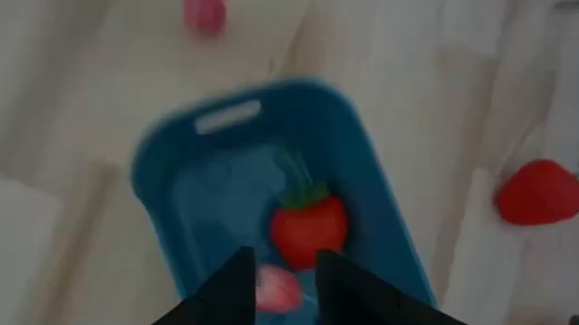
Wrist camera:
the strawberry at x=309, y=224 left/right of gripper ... right
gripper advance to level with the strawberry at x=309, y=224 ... 74 mm
